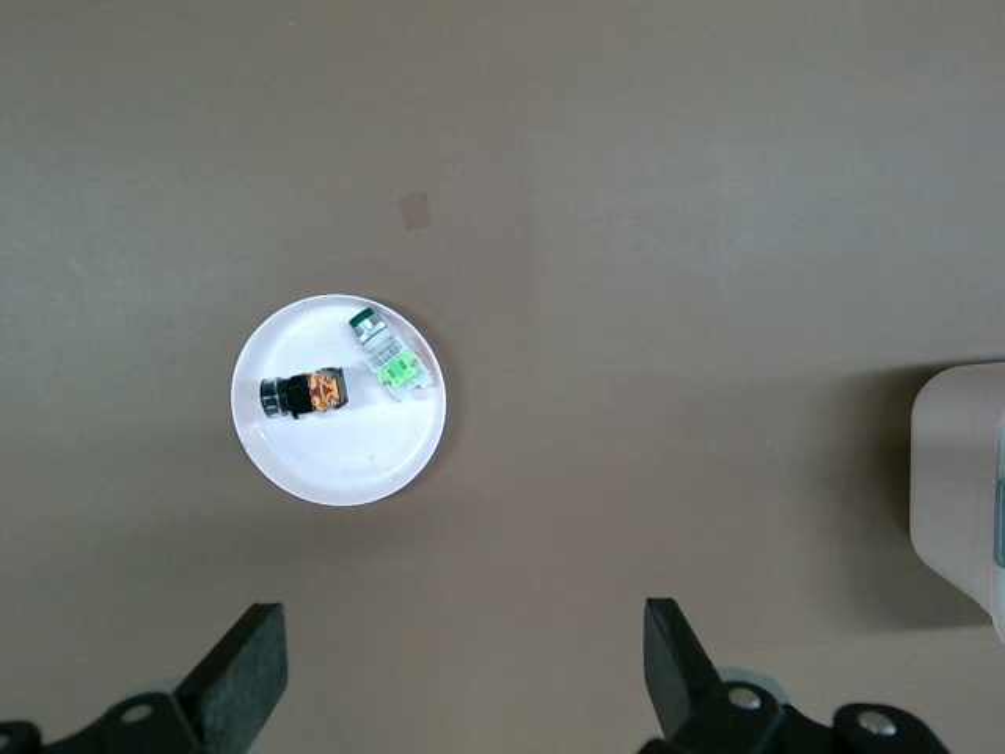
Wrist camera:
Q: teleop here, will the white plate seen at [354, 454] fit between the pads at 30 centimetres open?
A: yes
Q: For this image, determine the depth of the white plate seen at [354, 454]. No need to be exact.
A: ~0.55 metres
